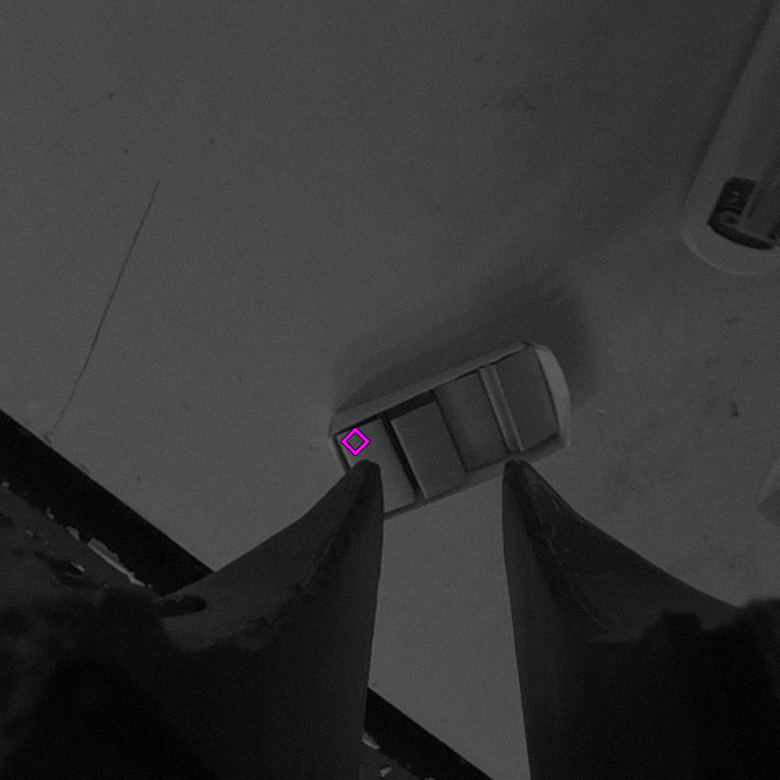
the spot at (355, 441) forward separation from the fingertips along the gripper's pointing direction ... 2.3 cm.
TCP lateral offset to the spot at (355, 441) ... Left: 2.2 cm.
